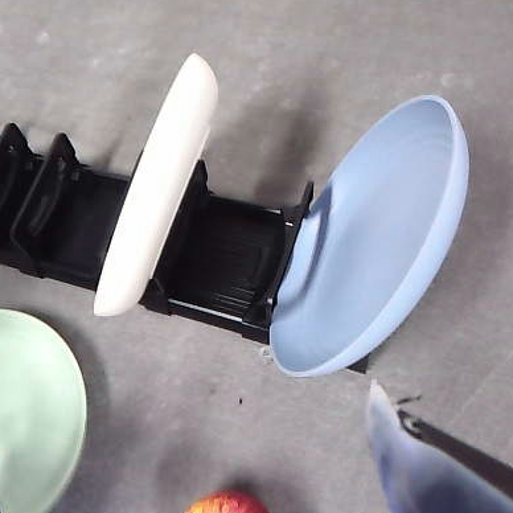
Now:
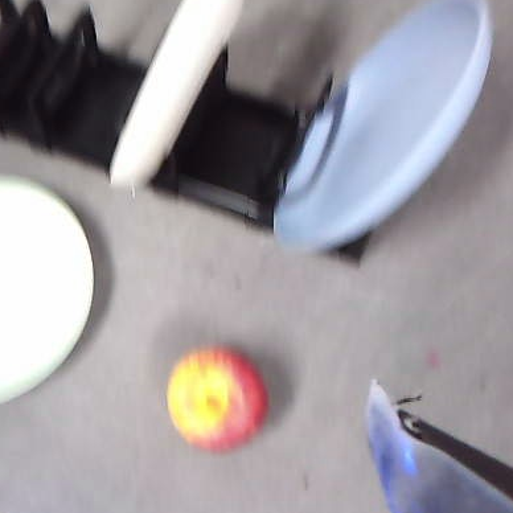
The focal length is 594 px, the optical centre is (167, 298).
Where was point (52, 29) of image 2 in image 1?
[32, 152]
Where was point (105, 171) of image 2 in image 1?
[93, 294]
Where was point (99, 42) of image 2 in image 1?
[80, 158]
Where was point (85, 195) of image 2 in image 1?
[77, 315]
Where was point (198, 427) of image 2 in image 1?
out of view
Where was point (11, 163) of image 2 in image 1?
[2, 289]
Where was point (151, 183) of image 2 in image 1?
[139, 303]
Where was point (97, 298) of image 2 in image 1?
[93, 429]
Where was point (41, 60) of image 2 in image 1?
[25, 183]
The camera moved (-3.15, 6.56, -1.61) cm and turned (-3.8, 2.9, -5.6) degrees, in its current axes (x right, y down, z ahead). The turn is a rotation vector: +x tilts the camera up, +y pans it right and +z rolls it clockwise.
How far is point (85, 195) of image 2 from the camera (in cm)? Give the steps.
In image 1: (77, 315)
Lens distortion: small
Without the rotation = (77, 315) rotated by (3.8, -2.9, 5.6) degrees = (47, 265)
Shift in y = 265 − 195 = 70 px
Pixels from centre = 265 − 298 = -33 px
Depth = (focal length × move down − pixels from centre × move ahead) / shift = (594 × 6.56 − (-33) × (-1.61)) / 70 = (3896.64 − 53.13) / 70 = 3843.51 / 70 = 54.9 cm
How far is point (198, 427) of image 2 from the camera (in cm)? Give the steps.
In image 1: out of view, so can't triangulate
Depth ≈ 40.9 cm
